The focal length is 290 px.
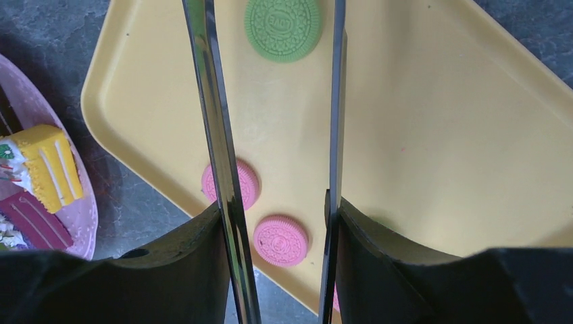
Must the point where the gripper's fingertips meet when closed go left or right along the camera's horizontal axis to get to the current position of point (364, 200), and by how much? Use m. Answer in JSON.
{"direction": "right", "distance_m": 0.057}

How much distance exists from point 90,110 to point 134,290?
22.1 cm

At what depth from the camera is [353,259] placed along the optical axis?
0.088 m

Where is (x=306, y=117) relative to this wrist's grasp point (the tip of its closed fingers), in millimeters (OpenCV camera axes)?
(16, -47, 38)

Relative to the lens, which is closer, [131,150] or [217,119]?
[217,119]

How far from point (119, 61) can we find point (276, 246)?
0.178 meters

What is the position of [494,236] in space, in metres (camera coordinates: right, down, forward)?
(0.136, 0.048, 0.187)

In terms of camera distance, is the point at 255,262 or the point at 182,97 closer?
the point at 182,97

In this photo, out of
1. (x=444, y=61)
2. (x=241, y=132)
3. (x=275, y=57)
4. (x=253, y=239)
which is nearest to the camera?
(x=444, y=61)

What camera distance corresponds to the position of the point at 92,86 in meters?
0.212

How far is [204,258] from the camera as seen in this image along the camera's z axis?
84mm

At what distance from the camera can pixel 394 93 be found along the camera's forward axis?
0.168m

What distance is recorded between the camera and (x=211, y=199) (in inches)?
8.92

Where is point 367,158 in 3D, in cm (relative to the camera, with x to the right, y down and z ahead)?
(5.3, -0.3, 18.8)

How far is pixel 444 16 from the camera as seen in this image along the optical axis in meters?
0.147

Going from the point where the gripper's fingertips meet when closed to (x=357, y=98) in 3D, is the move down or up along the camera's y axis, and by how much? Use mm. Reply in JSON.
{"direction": "up", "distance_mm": 56}

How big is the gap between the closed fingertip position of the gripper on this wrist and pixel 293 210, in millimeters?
72

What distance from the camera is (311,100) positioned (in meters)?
0.182

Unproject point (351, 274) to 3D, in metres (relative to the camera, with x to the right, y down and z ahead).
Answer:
(0.021, 0.035, 0.091)

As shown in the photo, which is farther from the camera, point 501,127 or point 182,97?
point 182,97

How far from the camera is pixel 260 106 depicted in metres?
0.193

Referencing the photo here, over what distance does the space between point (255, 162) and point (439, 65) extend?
0.129 metres

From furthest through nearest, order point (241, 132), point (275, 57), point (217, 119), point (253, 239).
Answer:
point (253, 239) > point (241, 132) > point (275, 57) > point (217, 119)

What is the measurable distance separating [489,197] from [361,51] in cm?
11.9

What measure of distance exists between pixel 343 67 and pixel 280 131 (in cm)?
5.8

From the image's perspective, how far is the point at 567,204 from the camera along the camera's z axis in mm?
167

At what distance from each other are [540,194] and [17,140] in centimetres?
35.4
